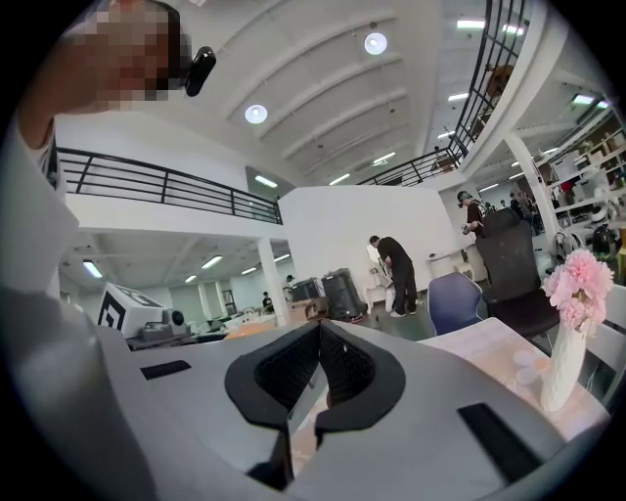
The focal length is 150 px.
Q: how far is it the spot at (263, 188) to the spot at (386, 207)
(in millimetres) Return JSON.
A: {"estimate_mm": 4129}
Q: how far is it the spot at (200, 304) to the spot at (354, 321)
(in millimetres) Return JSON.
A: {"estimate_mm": 6184}
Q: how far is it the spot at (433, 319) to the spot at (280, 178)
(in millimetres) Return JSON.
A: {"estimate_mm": 5267}
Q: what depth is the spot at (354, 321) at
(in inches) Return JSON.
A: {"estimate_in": 97.2}
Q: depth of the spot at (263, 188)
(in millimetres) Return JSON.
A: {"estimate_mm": 4868}
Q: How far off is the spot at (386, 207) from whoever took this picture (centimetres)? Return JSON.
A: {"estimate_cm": 279.0}
